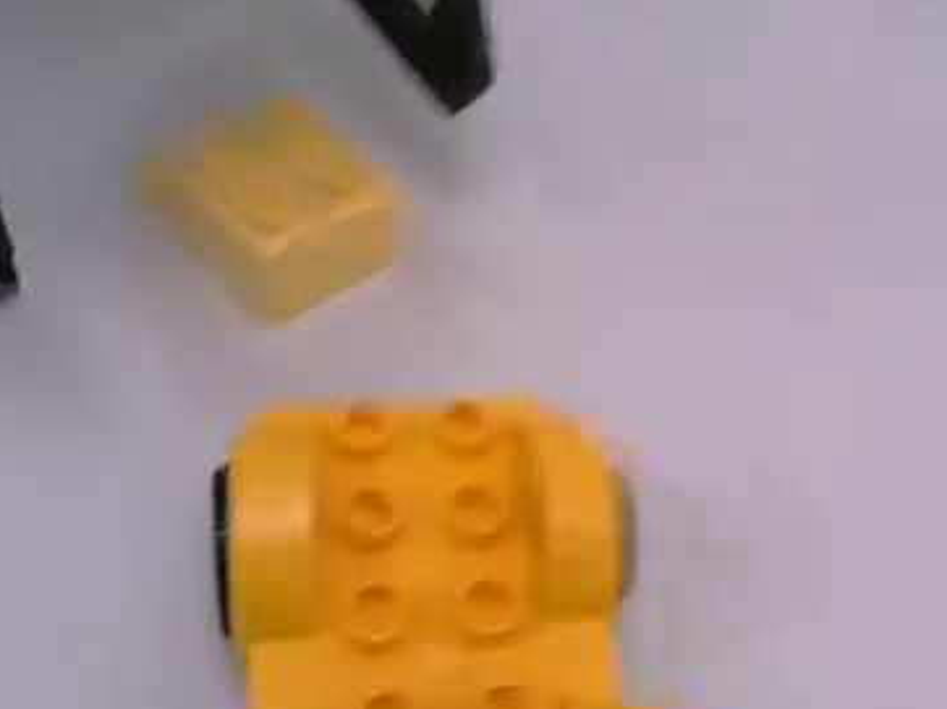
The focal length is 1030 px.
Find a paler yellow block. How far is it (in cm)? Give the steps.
Pixel: (265, 194)
Edges: (208, 131), (354, 284)
Span in the image = √((354 - 208)² + (284 - 131)²) = 211 px
Physical span ≈ 4.0 cm
Distance from the camera = focal length × physical span / span in the image = 1030 × 4.0 / 211 = 19.5 cm
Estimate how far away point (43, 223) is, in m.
0.208
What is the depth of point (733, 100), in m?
0.254
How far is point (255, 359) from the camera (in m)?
0.192
